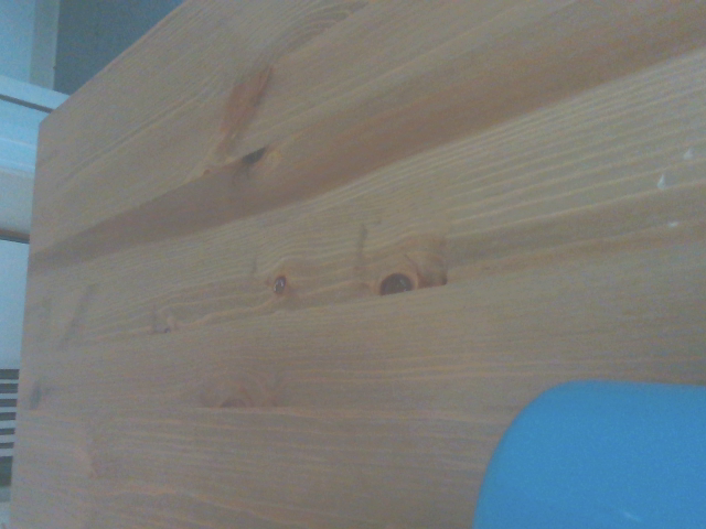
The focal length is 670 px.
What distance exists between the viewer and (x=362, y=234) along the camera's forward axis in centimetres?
29.5

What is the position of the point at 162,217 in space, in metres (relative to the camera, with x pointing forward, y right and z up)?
(0.434, -0.121, 0.036)

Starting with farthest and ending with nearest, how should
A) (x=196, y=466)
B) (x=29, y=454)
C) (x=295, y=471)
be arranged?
(x=29, y=454) → (x=196, y=466) → (x=295, y=471)

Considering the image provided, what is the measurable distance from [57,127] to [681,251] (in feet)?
1.800

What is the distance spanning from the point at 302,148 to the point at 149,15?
2396 mm

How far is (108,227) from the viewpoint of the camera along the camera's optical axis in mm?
492

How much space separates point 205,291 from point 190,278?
0.067 ft

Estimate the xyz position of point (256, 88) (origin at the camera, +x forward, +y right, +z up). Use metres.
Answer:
(0.372, -0.052, 0.102)

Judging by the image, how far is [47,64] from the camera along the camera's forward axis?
323.5cm

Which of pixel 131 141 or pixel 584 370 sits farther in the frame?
pixel 131 141

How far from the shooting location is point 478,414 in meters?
0.239

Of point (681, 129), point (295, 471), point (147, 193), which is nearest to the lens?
point (681, 129)

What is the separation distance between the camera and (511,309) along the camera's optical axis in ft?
0.769

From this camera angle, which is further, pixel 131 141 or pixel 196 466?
pixel 131 141

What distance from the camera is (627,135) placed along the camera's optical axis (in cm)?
21.2

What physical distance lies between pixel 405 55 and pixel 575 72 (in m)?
0.084

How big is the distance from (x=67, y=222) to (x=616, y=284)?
1.533 feet

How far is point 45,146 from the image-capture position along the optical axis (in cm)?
61.5

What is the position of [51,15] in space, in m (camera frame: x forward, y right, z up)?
(3.190, -1.415, 1.220)

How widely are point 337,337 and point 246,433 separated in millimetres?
80

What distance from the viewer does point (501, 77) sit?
251 mm

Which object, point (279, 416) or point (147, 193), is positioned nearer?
point (279, 416)

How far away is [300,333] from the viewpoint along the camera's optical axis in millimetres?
317
